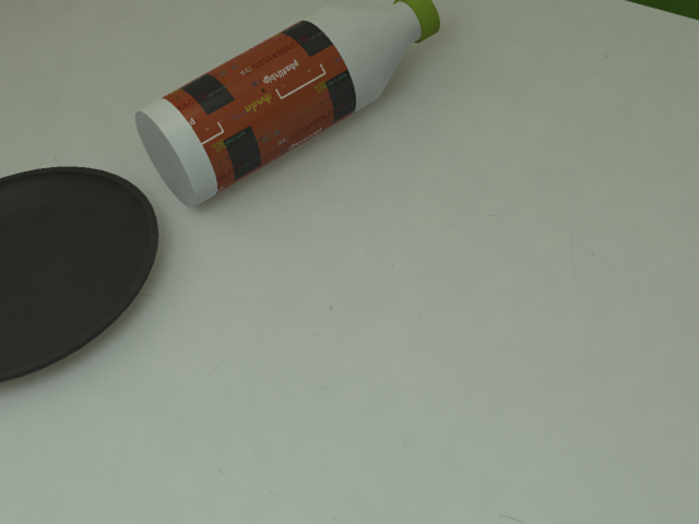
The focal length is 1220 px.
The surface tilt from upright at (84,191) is 59 degrees.
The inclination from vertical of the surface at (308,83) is 31 degrees.
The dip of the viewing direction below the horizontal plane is 43 degrees.
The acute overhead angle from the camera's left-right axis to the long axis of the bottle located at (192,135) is 35 degrees.
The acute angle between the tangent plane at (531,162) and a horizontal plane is 0 degrees.
